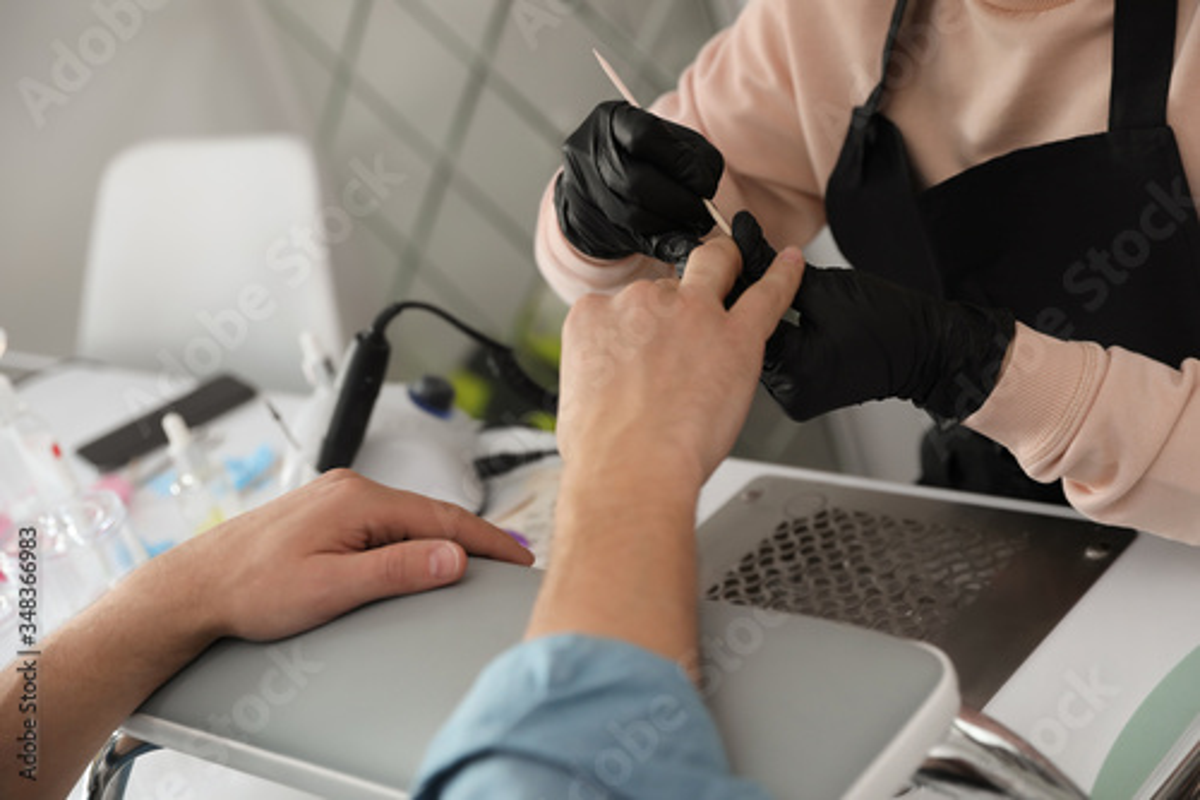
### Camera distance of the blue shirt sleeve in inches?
Approximately 31.3 inches.

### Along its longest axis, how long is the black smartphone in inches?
Approximately 6.1 inches.

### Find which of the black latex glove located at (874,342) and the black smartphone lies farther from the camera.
The black smartphone.

